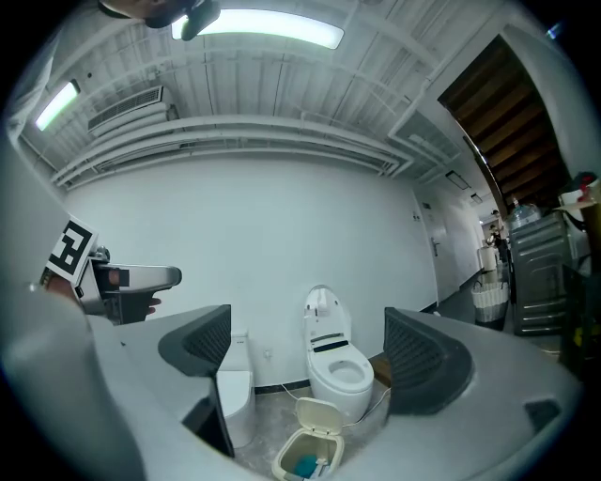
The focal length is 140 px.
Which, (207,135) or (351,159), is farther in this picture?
(351,159)

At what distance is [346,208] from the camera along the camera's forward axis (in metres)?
1.61

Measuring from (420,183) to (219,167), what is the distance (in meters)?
3.53

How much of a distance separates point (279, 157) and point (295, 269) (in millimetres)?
1348

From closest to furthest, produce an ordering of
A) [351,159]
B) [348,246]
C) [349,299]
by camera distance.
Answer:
[349,299] → [348,246] → [351,159]

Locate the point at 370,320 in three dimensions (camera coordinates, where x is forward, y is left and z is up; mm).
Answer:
(1295, -731, -870)

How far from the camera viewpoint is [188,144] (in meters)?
1.23

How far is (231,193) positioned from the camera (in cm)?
132.7

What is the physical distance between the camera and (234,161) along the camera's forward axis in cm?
144.0

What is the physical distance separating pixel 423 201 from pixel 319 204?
2.27 meters

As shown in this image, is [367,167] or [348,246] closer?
[348,246]

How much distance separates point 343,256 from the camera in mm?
1423

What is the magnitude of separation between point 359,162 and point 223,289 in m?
2.16

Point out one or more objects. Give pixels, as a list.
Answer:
- open bin (307,452)

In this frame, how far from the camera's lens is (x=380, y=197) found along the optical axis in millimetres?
1834

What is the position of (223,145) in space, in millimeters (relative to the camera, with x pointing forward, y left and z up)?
(1368, 930, 1112)

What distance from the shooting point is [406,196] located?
6.664 feet

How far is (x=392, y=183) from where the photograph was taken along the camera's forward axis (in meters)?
2.03
